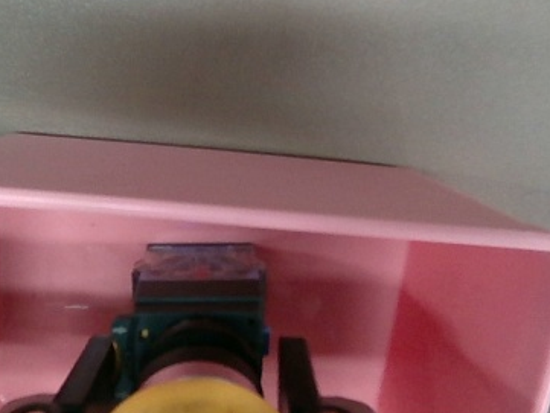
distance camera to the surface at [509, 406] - 13.9 centimetres
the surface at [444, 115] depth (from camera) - 17.8 centimetres
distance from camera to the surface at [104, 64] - 16.1 centimetres
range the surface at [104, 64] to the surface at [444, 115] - 10.1 centimetres
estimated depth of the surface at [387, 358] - 20.3 centimetres
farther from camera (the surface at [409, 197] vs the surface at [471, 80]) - The surface at [471, 80]
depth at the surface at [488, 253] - 14.9 centimetres
